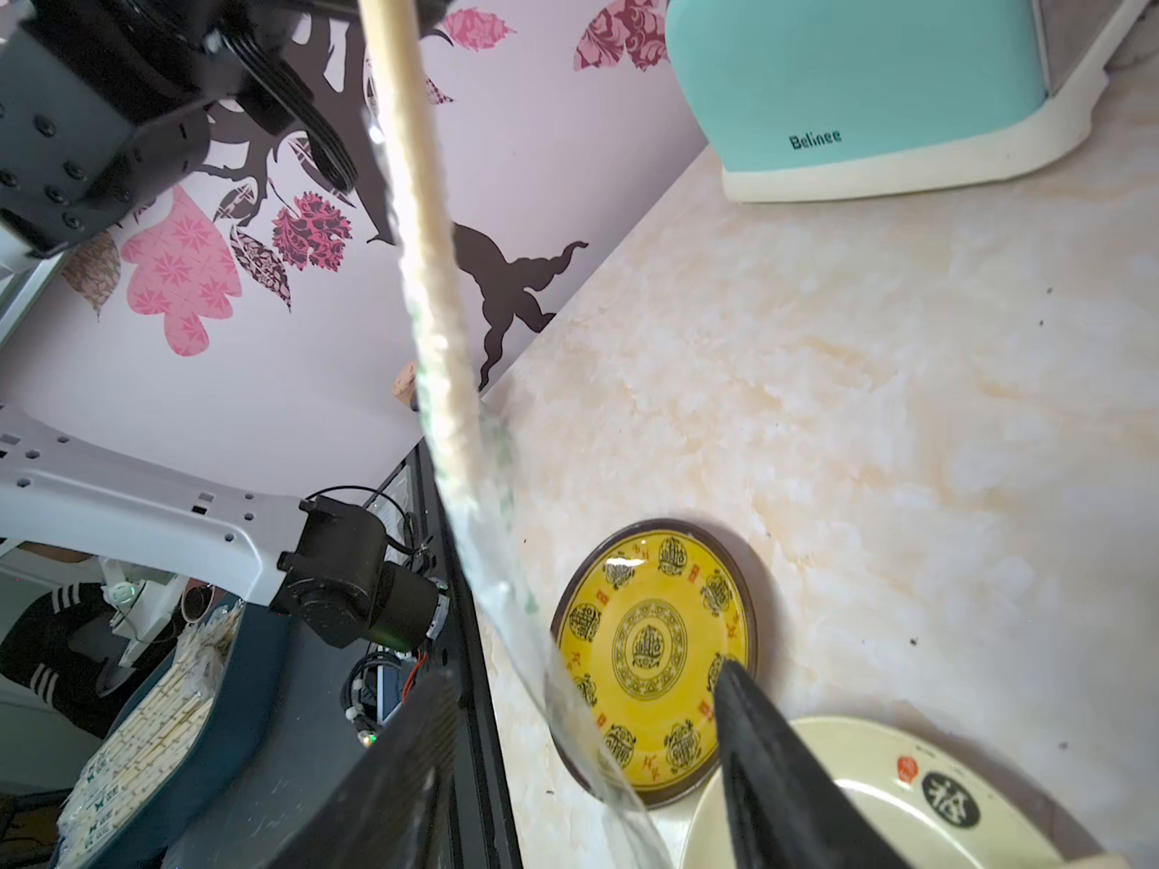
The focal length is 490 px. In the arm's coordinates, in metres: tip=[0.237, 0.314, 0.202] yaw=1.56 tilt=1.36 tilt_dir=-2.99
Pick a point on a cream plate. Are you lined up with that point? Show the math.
Cream plate: pixel (935, 809)
Spot straight below the gripper: (874, 855)
Gap right in the image: about 0.028 m
Gap up in the image: about 0.009 m
Image right, in the arm's axes = (cos(yaw), sin(yaw)) = (cos(1.56), sin(1.56)) = (0.011, 1.000)
Image up, in the arm's axes = (-sin(yaw), cos(yaw)) = (-1.000, 0.011)
Move = gap right * image right + gap up * image up = 0.028 * (0.011, 1.000) + 0.009 * (-1.000, 0.011) = (-0.009, 0.028) m
Goal = tip + move = (0.237, 0.314) + (-0.009, 0.028) = (0.228, 0.342) m
Distance to move = sqrt((-0.009)^2 + 0.028^2) = 0.029 m
Lined up (within 0.02 m)? 0.029 >= 0.02, so no
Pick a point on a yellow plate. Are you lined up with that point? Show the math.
Yellow plate: pixel (655, 617)
Spot straight below the gripper: (874, 855)
Gap right in the image: about -0.084 m
Gap up in the image: about 0.116 m
Image right, in the arm's axes = (cos(yaw), sin(yaw)) = (cos(1.56), sin(1.56)) = (0.011, 1.000)
Image up, in the arm's axes = (-sin(yaw), cos(yaw)) = (-1.000, 0.011)
Move = gap right * image right + gap up * image up = -0.084 * (0.011, 1.000) + 0.116 * (-1.000, 0.011) = (-0.117, -0.083) m
Goal = tip + move = (0.237, 0.314) + (-0.117, -0.083) = (0.120, 0.231) m
Distance to move = sqrt((-0.117)^2 + (-0.083)^2) = 0.143 m
Lined up (within 0.02 m)? 0.143 >= 0.02, so no
